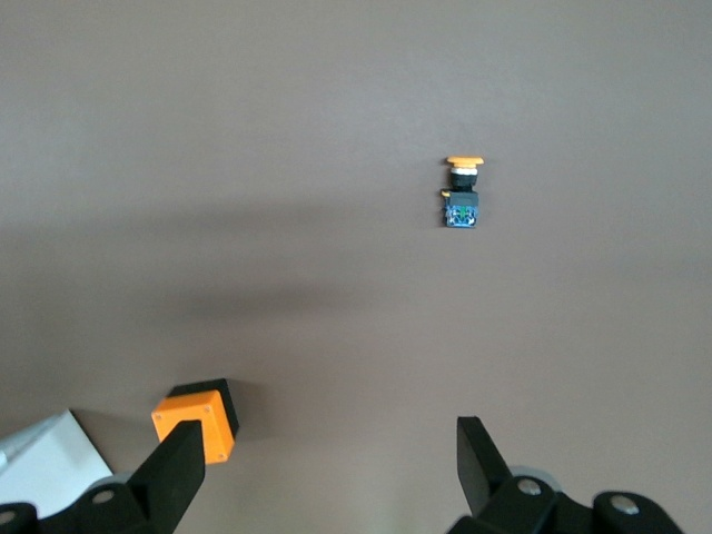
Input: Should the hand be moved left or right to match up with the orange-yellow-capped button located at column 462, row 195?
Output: right
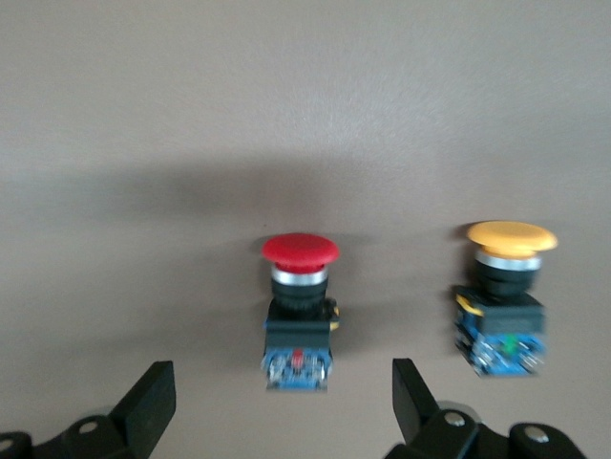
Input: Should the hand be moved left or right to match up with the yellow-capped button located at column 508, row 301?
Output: right
